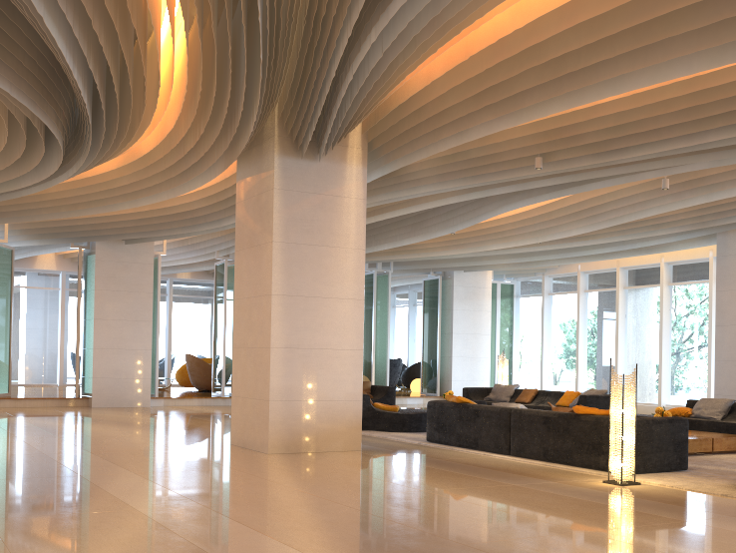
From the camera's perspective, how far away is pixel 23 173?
1235cm

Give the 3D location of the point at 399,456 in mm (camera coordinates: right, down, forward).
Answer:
(370, 2116, 10270)

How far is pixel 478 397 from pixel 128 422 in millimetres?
7404

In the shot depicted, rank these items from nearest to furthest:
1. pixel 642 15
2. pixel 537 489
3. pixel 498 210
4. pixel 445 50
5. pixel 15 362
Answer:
pixel 642 15 < pixel 537 489 < pixel 445 50 < pixel 498 210 < pixel 15 362

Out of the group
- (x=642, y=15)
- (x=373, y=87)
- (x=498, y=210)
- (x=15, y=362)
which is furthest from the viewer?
(x=15, y=362)

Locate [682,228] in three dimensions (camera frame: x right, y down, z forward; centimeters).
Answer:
(554, -84, 1565)

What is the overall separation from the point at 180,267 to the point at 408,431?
13096 mm

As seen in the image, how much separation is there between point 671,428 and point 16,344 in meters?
20.7

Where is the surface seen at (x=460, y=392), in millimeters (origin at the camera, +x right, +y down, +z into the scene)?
(2440, 3071, 23202)

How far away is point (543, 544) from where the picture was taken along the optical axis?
540cm

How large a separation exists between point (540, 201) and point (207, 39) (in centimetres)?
542

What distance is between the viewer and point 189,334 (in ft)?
90.7

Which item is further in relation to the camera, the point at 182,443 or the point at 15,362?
the point at 15,362

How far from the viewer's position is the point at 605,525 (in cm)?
609

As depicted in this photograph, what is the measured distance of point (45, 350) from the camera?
2553 cm

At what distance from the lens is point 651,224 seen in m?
16.0

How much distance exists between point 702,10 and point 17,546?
6.01 meters

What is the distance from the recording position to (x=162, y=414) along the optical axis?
55.2 ft

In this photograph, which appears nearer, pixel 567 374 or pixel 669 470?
pixel 669 470

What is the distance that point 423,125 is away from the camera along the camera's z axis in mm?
10069

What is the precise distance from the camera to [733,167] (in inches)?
467

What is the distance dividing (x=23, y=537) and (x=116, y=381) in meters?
14.0

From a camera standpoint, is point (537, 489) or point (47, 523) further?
point (537, 489)
